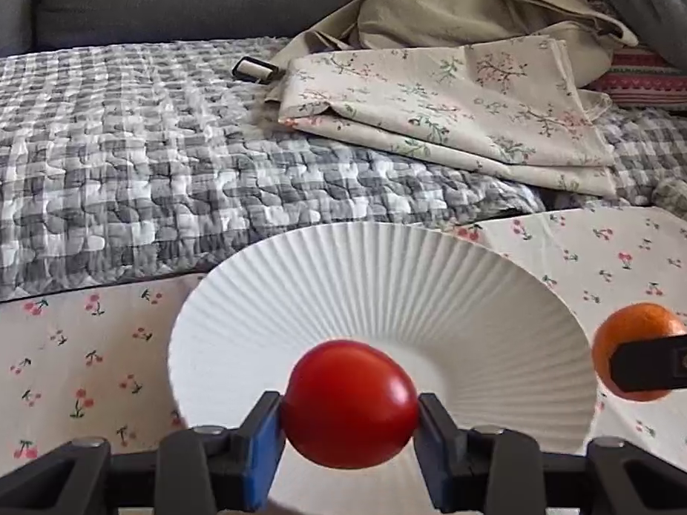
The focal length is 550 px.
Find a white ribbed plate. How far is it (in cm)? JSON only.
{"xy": [483, 337], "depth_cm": 30.8}
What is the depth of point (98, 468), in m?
0.083
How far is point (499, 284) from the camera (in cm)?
32.5
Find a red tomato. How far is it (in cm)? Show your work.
Location: (351, 410)
Edge pixels: (288, 383), (413, 431)
Apparent size = sqrt((413 - 288)^2 + (431 - 383)^2) = 134 px
Actual size ≈ 3.4 cm
Distance = focal length * actual size / apparent size = 550 * 3.4 / 134 = 14.0 cm
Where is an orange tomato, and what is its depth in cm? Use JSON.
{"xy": [644, 320], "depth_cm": 19.0}
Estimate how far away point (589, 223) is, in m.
0.417
